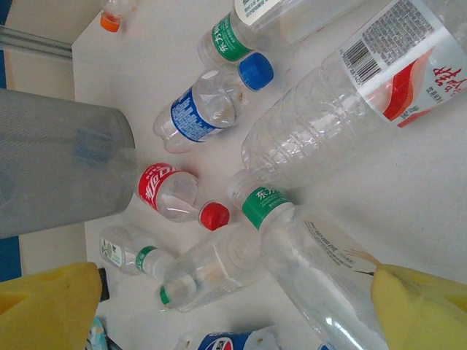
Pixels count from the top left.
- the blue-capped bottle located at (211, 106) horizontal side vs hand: Left.
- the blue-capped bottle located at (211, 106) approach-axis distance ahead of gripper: 214 mm.
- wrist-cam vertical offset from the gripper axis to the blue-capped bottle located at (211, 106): Up 6 mm.
